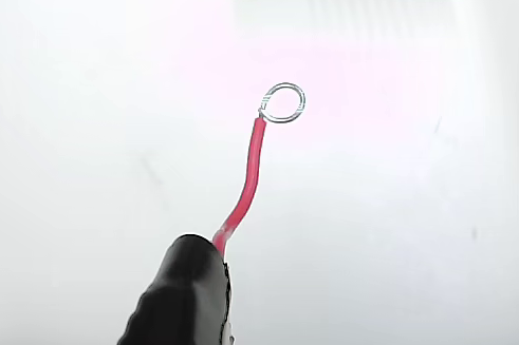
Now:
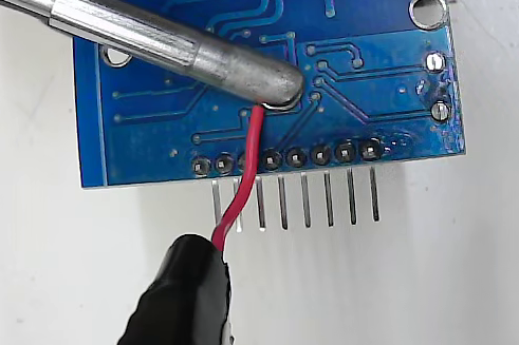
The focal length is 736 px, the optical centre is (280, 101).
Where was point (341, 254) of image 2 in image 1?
[393, 6]
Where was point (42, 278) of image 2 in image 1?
[126, 33]
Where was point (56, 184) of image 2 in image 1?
out of view
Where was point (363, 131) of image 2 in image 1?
out of view
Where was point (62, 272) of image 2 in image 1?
[147, 27]
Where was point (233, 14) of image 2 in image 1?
out of view
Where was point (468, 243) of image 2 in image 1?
[488, 3]
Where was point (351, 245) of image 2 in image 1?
[399, 0]
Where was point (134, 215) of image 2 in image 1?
out of view
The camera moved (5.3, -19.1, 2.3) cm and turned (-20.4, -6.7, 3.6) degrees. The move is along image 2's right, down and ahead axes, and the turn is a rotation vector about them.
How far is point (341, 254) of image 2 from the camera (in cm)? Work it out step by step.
In image 1: (393, 6)
Lens distortion: small
Corrected for the turn = (393, 6) rotated by (20.4, 6.7, -3.6) degrees = (488, -305)
Disparity in y = -305 - 254 = -559 px
Pixels from centre = -305 - 101 = -406 px
Depth = (focal length * move down - pixels from centre * move ahead) / disparity = (736 * (-19.1) - (-406) * 2.3) / (-559) = (-14057.6 - (-933.8)) / (-559) = -13123.8 / (-559) = 23.5 cm
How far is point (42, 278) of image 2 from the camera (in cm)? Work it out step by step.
In image 1: (126, 33)
Lens distortion: too large to triangulate
Depth by eye ≈ 24.7 cm
